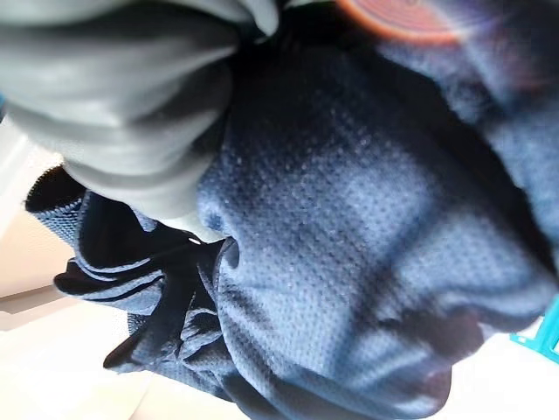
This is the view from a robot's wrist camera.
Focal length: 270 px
The camera sees point column 333, row 64 at a depth of 64 mm.
Between point column 162, row 186 and point column 449, row 282, the distance is 76 mm.
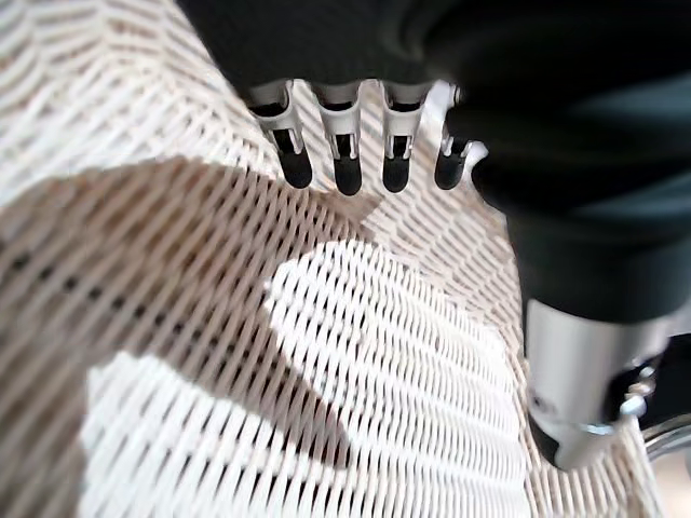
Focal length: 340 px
The camera sees point column 99, row 31 at a depth of 111 mm.
Between point column 107, row 447 and point column 109, row 229, the distance is 58 mm.
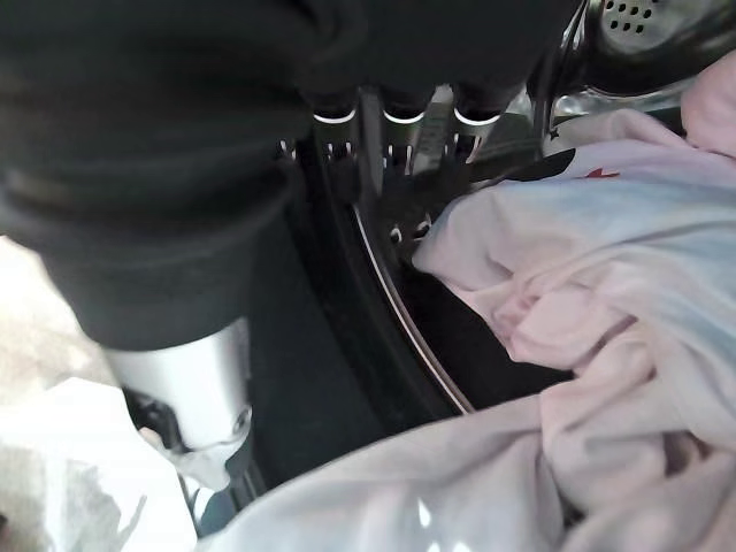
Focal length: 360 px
The camera sees point column 220, row 340 at a depth of 74 mm.
Between point column 301, row 132 and point column 79, row 84, the distance is 30 mm.
